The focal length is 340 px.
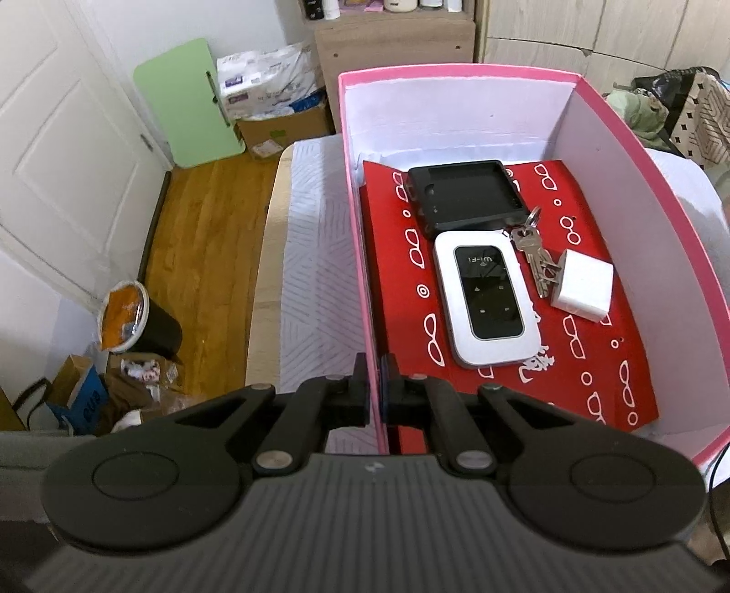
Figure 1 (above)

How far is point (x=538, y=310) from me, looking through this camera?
22.5 centimeters
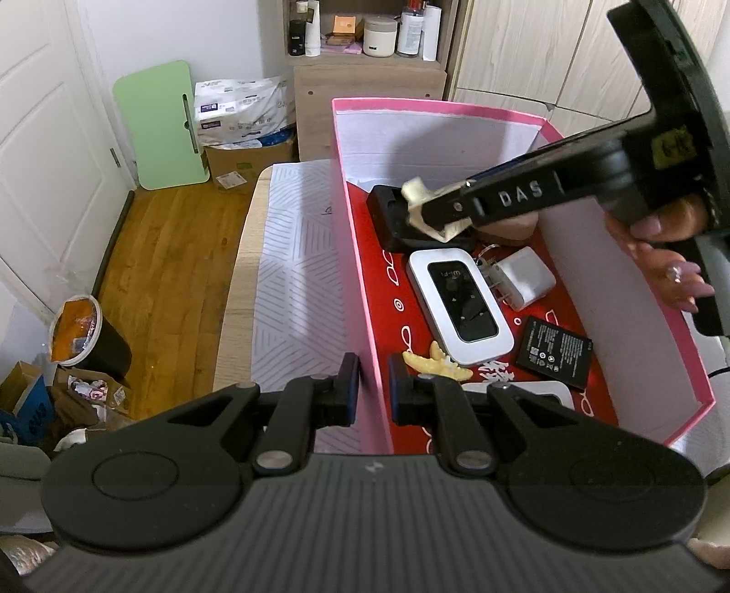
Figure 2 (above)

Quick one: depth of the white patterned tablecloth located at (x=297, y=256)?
28.4 centimeters
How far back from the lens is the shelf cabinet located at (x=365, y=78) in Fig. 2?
86.9 centimeters
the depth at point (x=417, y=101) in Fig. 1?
24.3 centimeters
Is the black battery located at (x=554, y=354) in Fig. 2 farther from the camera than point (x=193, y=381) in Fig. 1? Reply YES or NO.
NO
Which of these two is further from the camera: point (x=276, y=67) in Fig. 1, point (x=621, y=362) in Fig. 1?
point (x=276, y=67) in Fig. 1
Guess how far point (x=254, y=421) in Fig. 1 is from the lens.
7.9 centimeters
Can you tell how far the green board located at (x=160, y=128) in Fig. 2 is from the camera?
111.8 centimeters
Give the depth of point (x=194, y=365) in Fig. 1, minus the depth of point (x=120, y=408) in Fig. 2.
23.3 centimeters
